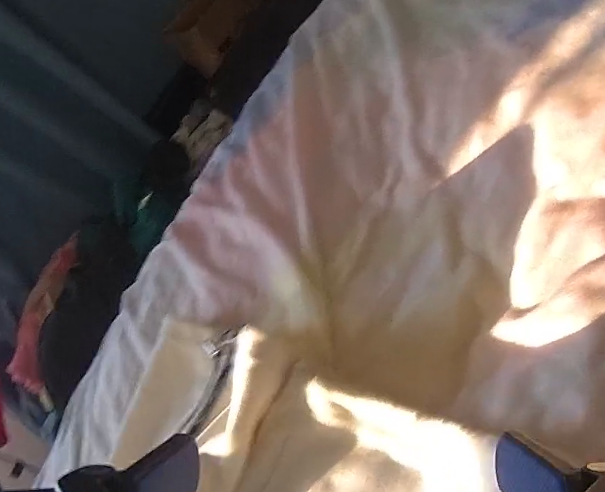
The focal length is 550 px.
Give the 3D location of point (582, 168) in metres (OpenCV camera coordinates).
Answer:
(0.152, -0.046, 0.273)

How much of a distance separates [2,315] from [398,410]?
1.439 m

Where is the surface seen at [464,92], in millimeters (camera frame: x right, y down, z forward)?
(119, -118, 391)

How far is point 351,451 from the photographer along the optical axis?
10.97 inches

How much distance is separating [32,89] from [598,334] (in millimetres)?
1626

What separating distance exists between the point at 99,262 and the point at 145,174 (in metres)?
0.236

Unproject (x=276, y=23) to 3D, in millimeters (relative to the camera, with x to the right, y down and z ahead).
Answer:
(-63, -481, 1113)

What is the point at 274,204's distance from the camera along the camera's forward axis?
1.629 ft

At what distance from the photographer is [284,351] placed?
33.1 centimetres

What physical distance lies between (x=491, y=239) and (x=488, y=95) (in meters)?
0.123

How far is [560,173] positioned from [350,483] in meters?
0.207

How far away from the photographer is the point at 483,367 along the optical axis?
0.854ft

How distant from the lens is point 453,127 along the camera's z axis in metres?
0.381

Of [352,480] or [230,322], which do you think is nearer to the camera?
[352,480]

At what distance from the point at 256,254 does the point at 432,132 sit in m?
0.182

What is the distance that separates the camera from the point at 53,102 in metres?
1.472

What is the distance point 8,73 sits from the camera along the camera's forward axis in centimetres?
140.9

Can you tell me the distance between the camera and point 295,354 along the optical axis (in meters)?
0.337

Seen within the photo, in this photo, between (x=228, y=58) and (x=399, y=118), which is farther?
(x=228, y=58)

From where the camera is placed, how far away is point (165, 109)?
1612 mm

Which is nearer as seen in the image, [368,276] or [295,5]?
[368,276]

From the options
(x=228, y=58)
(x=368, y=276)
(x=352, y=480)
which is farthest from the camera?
(x=228, y=58)

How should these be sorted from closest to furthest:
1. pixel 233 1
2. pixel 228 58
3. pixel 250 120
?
pixel 250 120 < pixel 228 58 < pixel 233 1
